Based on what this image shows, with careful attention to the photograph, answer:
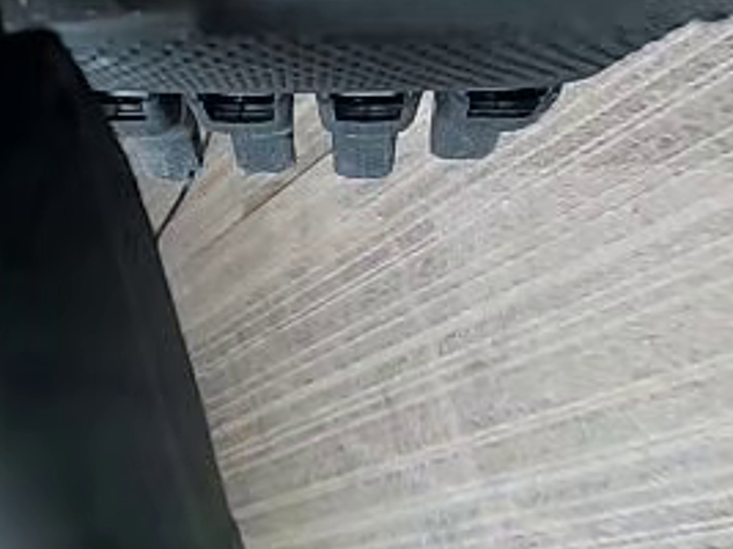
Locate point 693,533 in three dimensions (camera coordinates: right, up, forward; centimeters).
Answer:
(25.2, -20.3, 65.4)

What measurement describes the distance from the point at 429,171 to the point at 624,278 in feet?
0.726

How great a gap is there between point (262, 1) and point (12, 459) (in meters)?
0.037

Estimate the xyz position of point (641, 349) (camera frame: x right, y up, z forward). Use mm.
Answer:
(216, -61, 672)

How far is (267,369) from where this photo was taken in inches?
39.58

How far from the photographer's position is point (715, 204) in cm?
62.8

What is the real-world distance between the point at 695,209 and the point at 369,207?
33.7 centimetres

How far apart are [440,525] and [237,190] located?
47.3 centimetres

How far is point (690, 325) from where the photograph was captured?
0.644m

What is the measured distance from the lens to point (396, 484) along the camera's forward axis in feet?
2.829

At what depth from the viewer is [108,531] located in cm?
5.9

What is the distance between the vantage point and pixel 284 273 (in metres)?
0.973

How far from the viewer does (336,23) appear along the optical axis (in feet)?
0.211

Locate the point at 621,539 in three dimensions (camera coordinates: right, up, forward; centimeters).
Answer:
(21.0, -22.1, 69.2)

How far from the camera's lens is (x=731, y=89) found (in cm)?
61.7

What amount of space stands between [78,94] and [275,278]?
0.925 m

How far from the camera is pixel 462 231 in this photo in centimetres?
78.7
